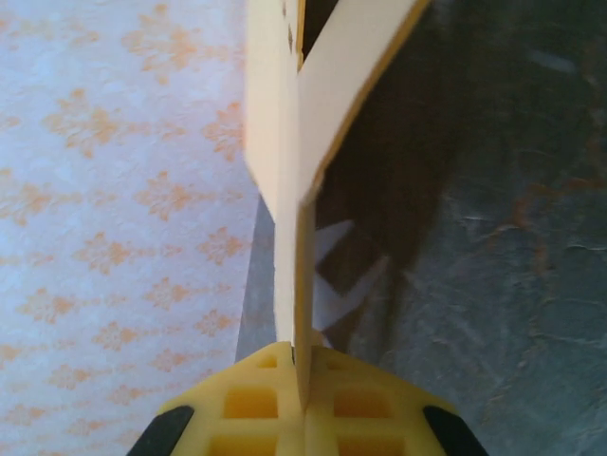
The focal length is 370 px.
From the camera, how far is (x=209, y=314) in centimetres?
50.2

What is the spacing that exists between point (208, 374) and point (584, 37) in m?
0.613

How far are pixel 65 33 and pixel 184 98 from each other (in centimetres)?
9.1

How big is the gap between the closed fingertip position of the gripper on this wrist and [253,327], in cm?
37.9

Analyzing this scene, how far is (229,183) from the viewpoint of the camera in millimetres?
386

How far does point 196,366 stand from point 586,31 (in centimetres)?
59.1

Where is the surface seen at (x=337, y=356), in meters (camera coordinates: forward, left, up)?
(0.083, -0.007, -0.029)

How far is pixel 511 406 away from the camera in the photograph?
0.132 m

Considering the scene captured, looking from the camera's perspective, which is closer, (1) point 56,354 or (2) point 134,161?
(2) point 134,161

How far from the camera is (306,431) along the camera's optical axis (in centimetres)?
5.7

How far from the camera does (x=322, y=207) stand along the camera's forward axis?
26.3 cm

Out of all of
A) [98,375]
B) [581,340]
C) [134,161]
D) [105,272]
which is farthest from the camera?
[98,375]

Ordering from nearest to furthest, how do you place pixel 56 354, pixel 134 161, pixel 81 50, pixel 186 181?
1. pixel 81 50
2. pixel 134 161
3. pixel 186 181
4. pixel 56 354

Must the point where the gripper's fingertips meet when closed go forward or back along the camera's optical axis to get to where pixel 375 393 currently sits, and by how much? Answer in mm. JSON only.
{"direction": "back", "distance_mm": 24}

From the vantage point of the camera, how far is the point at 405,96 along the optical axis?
0.579 feet

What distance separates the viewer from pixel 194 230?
40.8 cm

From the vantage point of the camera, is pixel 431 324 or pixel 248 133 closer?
pixel 431 324

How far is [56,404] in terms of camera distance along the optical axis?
0.511 m

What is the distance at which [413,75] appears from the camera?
0.170 meters

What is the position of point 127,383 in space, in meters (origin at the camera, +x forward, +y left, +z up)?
(0.536, 0.262, -0.231)

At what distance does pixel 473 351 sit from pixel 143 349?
0.472 meters

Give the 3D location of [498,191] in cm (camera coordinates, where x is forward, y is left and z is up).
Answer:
(13.3, -6.9, 1.2)

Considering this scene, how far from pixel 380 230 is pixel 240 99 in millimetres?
205

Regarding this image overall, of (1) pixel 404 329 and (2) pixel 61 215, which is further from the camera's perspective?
(2) pixel 61 215

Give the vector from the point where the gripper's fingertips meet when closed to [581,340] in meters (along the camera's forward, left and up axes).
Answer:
(0.016, -0.082, 0.001)

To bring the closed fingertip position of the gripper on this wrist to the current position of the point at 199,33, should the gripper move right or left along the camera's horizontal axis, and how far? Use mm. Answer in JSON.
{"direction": "left", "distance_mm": 86}

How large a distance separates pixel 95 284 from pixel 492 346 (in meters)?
0.407
